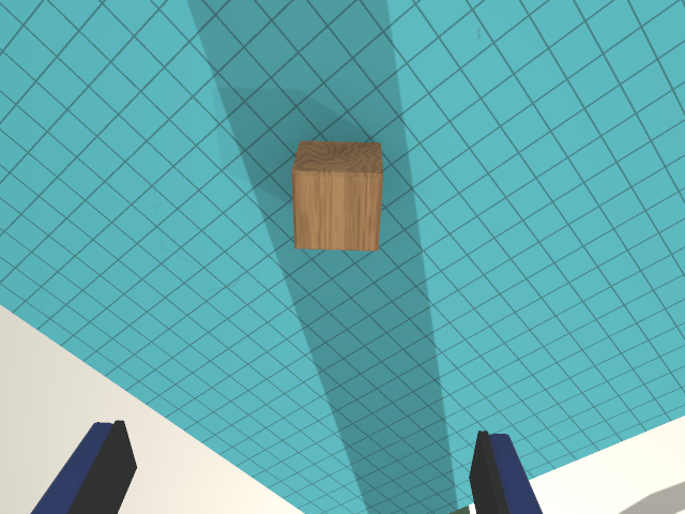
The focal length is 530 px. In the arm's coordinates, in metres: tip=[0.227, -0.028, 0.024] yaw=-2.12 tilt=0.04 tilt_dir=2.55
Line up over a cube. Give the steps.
Cube: pixel (337, 195)
Going straight down, the gripper lands at: (329, 194)
Offset right in the picture ≈ 0.003 m
Offset up in the picture ≈ -0.001 m
Picture right, in the arm's axes = (cos(yaw), sin(yaw)) = (cos(-2.12), sin(-2.12)) = (-0.522, -0.853)
Picture up, in the arm's axes = (-sin(yaw), cos(yaw)) = (0.853, -0.522)
Move = offset right × picture right + offset up × picture up = 0.003 × (-0.522, -0.853) + (-0.001) × (0.853, -0.522) = (-0.002, -0.002) m
Target = tip + move = (0.227, -0.028) + (-0.002, -0.002) = (0.225, -0.030) m
Length of the move = √((-0.002)² + (-0.002)²) = 0.003 m
Lined up to begin with (within 0.02 m)? 0.003 < 0.02, so yes
